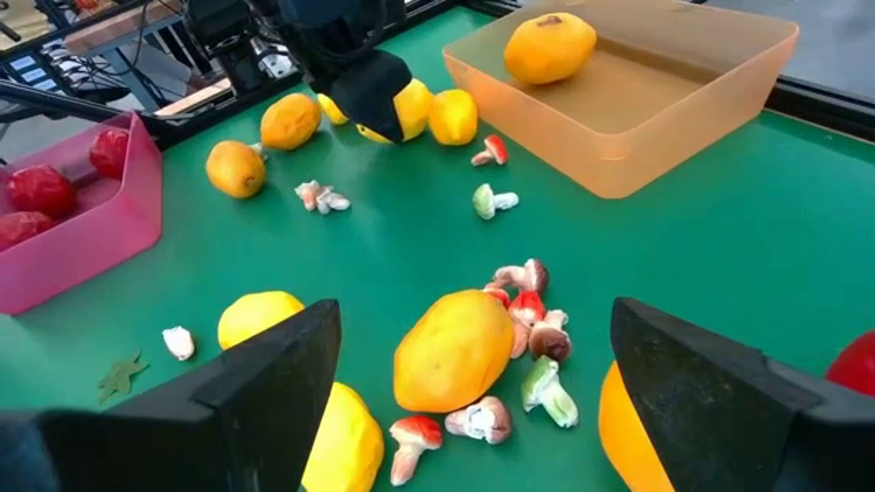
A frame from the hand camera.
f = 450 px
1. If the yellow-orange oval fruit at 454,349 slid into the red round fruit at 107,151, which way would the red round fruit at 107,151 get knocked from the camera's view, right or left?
Left
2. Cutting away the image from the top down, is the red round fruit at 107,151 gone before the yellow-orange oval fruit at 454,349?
Yes
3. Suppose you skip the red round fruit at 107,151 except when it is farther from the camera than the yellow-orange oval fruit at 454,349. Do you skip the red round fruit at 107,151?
No
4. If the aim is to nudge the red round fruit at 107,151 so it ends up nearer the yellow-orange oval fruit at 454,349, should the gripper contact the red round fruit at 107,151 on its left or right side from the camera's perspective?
Left
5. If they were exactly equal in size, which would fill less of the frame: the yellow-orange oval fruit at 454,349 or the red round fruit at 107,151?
The red round fruit
